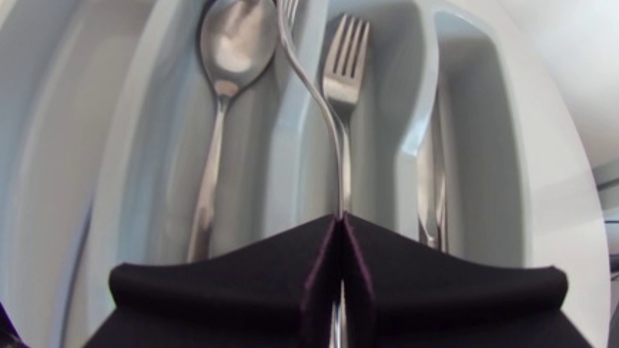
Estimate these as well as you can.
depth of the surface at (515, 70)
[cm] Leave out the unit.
27.9
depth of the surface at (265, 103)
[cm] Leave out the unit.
17.0
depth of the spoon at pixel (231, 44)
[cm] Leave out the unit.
16.0
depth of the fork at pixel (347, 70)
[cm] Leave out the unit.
17.9
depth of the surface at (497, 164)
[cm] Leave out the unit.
18.2
